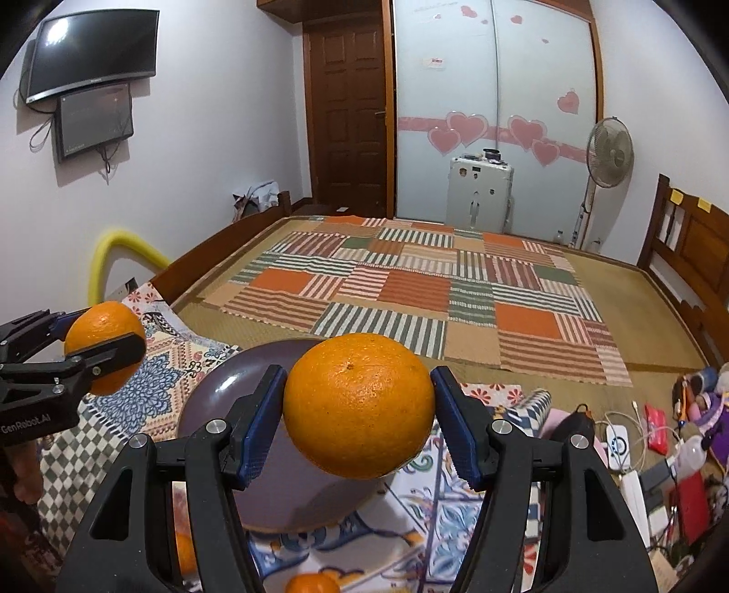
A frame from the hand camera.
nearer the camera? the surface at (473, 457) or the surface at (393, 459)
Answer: surface at (473, 457)
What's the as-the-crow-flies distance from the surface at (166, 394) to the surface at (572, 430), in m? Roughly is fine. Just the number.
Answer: 0.52
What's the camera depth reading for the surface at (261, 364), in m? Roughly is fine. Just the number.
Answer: 0.27
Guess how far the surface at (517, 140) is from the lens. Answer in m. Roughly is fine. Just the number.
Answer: 1.41
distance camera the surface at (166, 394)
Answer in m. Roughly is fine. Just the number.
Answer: 0.25
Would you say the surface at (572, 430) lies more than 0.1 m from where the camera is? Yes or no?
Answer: yes
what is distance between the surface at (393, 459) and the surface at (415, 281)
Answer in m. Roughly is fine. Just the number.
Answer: 0.71
